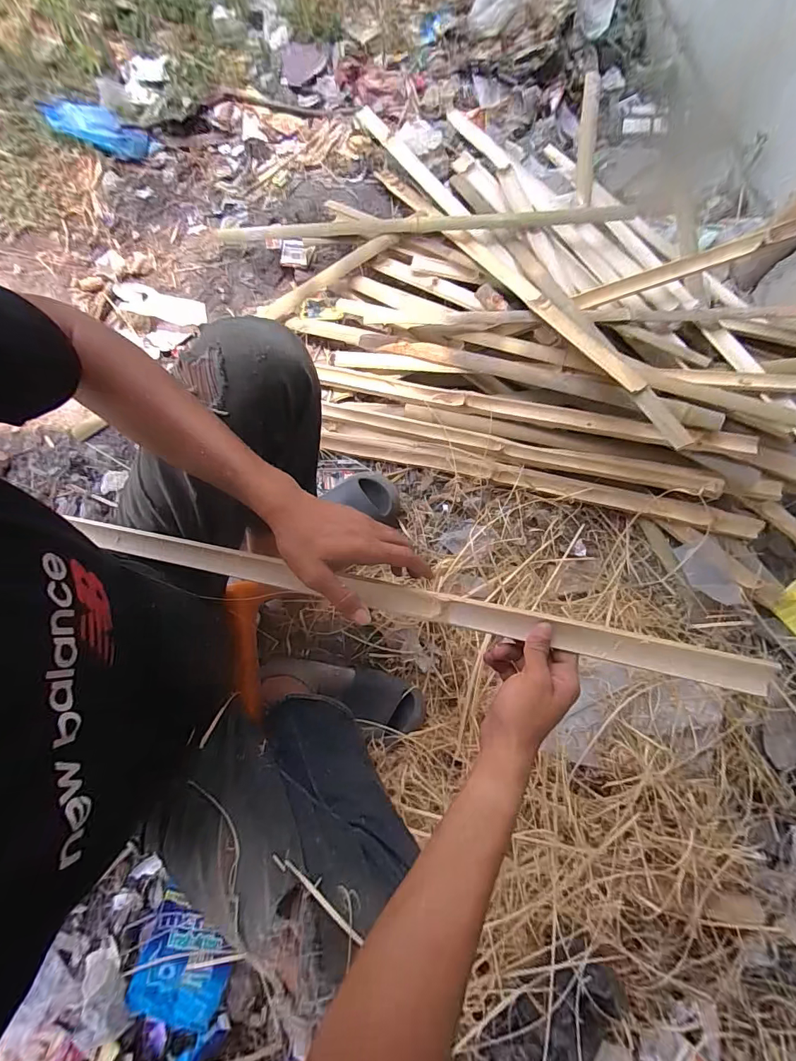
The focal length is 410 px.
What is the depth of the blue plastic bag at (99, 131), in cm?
102.2
